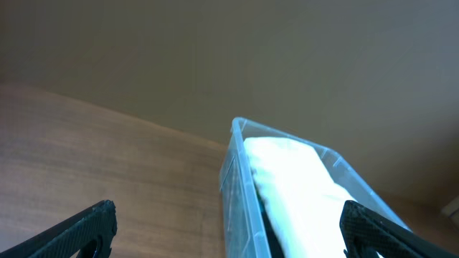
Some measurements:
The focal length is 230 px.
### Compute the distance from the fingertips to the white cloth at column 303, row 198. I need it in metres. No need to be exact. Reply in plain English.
About 0.27 meters straight-line.

